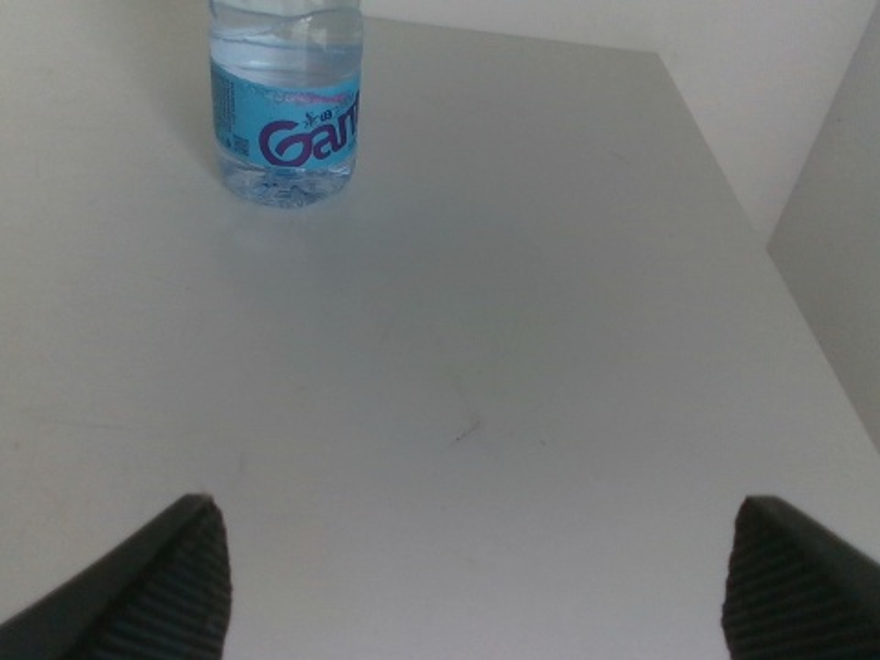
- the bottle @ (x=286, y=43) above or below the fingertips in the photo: above
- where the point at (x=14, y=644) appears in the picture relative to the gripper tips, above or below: below
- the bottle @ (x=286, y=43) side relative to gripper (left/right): left
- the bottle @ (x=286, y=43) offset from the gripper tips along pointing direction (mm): 261
